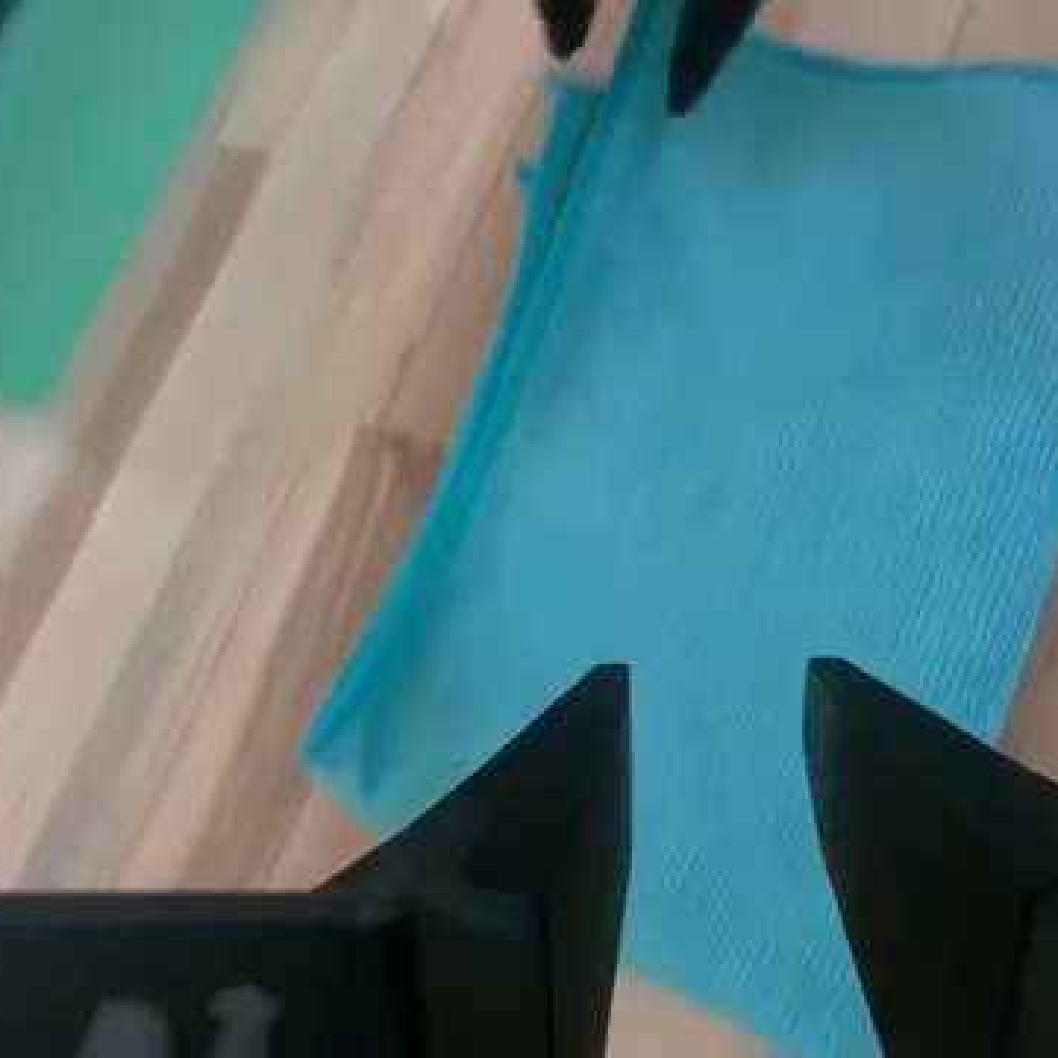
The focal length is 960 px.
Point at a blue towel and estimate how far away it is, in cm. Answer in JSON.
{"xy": [762, 483], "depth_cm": 22.5}
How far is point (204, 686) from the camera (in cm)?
27.8
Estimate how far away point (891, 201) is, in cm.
23.4
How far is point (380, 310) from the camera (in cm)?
29.7
